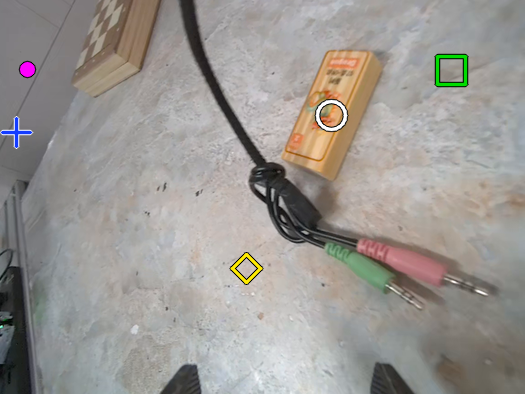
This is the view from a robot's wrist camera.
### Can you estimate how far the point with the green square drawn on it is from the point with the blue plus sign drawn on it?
About 64 cm.

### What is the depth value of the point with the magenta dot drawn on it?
About 52 cm.

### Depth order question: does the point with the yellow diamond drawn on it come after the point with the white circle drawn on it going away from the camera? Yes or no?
Yes.

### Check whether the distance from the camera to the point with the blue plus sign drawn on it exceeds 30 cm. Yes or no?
Yes.

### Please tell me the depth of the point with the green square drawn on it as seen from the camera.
About 13 cm.

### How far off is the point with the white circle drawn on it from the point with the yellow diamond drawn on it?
About 9 cm.

